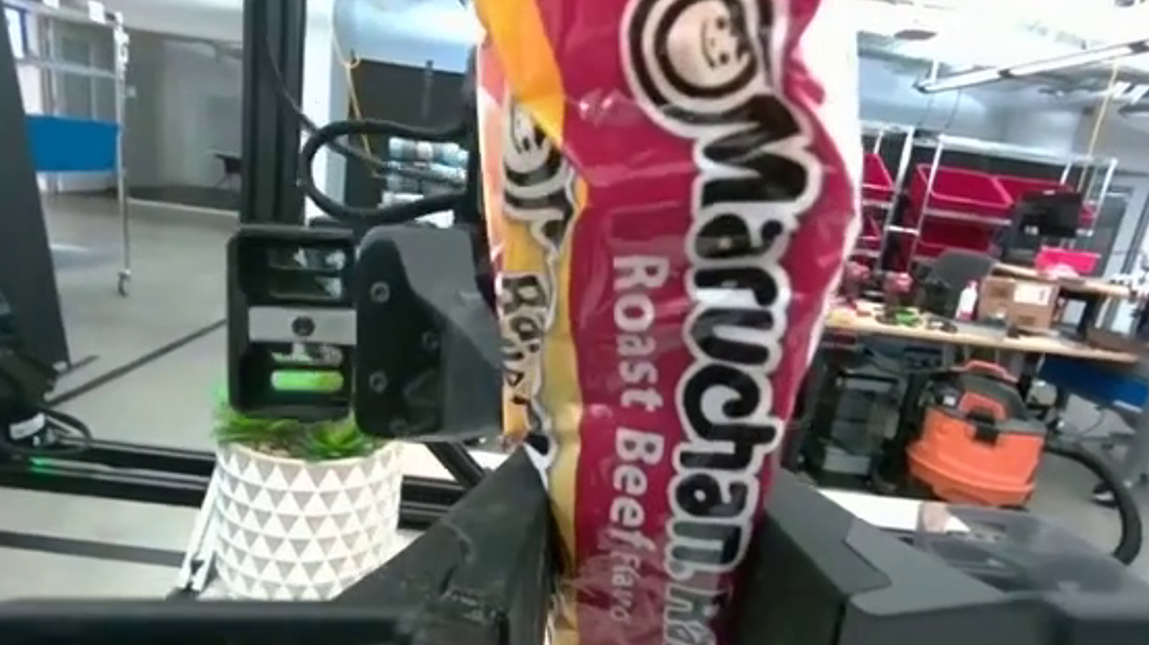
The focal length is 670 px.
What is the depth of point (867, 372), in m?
2.879
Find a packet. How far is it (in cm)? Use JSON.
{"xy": [668, 129], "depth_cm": 5.7}
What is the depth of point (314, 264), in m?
0.197
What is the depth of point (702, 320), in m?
0.064
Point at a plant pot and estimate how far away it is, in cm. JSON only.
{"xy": [305, 519], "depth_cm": 44.3}
